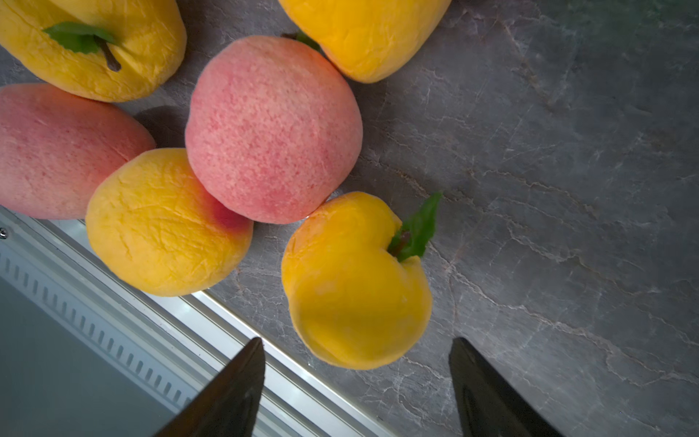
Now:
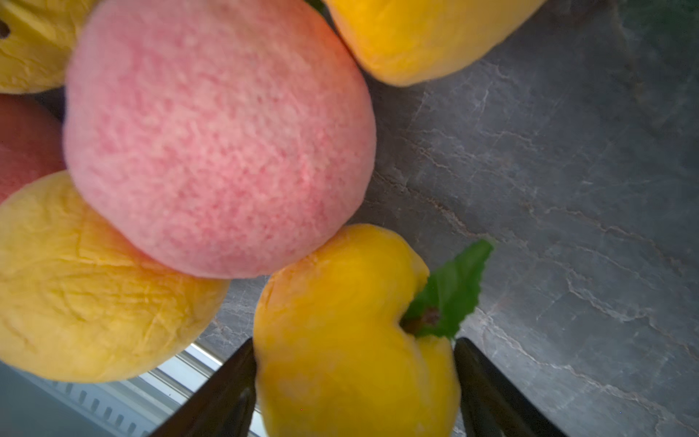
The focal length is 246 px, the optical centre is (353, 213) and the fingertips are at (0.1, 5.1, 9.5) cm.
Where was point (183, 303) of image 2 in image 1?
[220, 257]
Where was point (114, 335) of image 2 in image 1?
[177, 264]
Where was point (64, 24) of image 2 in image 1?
[148, 64]
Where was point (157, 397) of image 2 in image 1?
[189, 356]
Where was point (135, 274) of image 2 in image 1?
[200, 229]
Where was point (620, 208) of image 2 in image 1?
[538, 167]
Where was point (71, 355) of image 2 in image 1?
[148, 268]
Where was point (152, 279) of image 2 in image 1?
[208, 236]
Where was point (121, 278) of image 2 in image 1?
[192, 230]
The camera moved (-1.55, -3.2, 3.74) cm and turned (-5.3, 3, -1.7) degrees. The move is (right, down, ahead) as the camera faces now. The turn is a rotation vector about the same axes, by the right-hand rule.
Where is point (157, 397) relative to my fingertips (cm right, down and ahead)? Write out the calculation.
Match in image 1: (189, 356)
Lens distortion: small
Without the rotation = (189, 356) rotated by (5.3, -3, 1.7) degrees = (174, 327)
Parallax in y = 327 - 397 = -70 px
Pixels from centre = 327 - 213 = 114 px
Depth = (focal length × move down - pixels from centre × move ahead) / parallax = (246 × (-3.2) - 114 × 3.74) / (-70) = (-787.2 - 426.36) / (-70) = -1213.56 / (-70) = 17.3 cm
Right of the camera ≈ -13.9 cm
Down from the camera ≈ 12.1 cm
Offset = (right, down, depth) - fingertips = (-13.9, 12.1, 17.3) - (0.1, 5.1, 9.5) = (-14.0, 7.0, 7.8) cm
Is that point where the fingertips would close? no
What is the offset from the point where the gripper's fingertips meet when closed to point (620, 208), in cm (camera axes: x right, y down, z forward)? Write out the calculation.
Match in image 1: (538, 167)
Lens distortion: small
Without the rotation = (538, 167) rotated by (5.3, -3, 1.7) degrees = (524, 150)
Parallax in x = 524 - 620 = -96 px
Pixels from centre = 524 - 353 = 171 px
Depth = (focal length × move right - pixels from centre × move ahead) / parallax = (246 × (-1.55) - 171 × 3.74) / (-96) = (-381.3 - 639.54) / (-96) = -1020.84 / (-96) = 10.6 cm
Right of the camera = (x - centre x) × depth / focal length = (620 - 353) × 10.6 / 246 = 11.5 cm
Down from the camera = (y - centre y) × depth / focal length = (208 - 213) × 10.6 / 246 = -0.2 cm
Offset = (right, down, depth) - fingertips = (11.5, -0.2, 10.6) - (0.1, 5.1, 9.5) = (11.4, -5.3, 1.1) cm
Is that point where the fingertips would close? no
